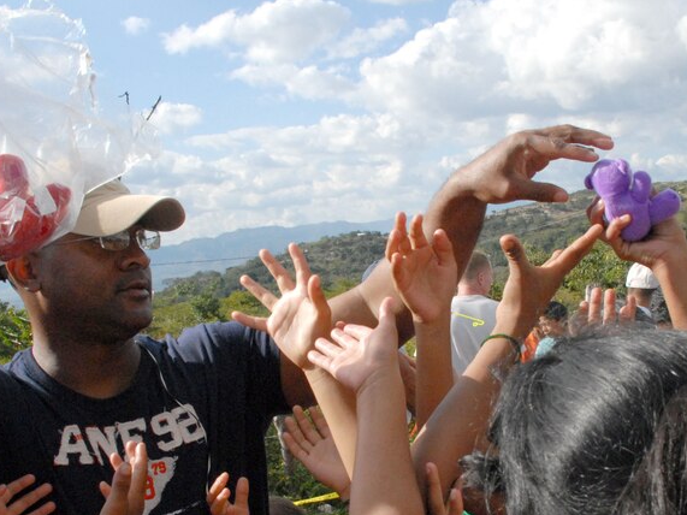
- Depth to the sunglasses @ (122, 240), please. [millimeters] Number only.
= 1773
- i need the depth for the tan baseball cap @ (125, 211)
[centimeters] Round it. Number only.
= 176
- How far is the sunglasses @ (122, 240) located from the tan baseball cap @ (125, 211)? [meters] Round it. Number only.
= 0.04
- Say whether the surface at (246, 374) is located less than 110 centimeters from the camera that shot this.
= Nope
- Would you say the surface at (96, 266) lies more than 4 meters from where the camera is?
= Nope
